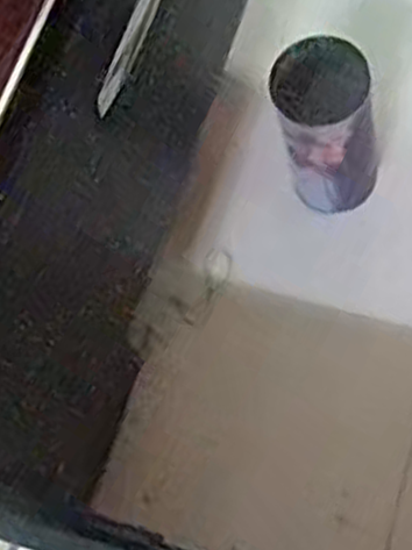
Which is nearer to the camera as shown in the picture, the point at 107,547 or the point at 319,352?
the point at 107,547

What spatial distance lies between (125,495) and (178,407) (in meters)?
0.07

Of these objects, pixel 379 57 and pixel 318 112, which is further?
pixel 379 57

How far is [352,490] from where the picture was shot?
0.64 metres

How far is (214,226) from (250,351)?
0.11 meters

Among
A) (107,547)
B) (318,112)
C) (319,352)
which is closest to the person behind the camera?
(107,547)

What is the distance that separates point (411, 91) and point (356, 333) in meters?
0.24

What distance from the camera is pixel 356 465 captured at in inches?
25.24

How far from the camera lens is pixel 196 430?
67.4 cm

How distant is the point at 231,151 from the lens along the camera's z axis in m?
0.73

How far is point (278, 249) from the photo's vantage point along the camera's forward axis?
0.72m

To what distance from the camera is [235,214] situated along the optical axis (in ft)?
2.38

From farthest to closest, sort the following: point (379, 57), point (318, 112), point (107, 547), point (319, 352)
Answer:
point (379, 57)
point (319, 352)
point (318, 112)
point (107, 547)

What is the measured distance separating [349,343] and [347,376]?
24 mm

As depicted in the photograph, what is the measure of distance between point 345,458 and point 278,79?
0.27 meters

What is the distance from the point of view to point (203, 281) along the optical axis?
0.72 meters

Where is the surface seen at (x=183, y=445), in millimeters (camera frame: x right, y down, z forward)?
(-15, 124, 669)

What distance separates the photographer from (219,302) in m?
0.71

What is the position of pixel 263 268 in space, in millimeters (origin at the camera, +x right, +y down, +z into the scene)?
(47, -6, 720)

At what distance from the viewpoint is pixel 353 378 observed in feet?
2.17

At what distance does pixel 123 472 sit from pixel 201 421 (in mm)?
66

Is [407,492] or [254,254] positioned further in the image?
[254,254]

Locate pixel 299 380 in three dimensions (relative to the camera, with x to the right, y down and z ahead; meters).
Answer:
(0.070, 0.078, 0.670)
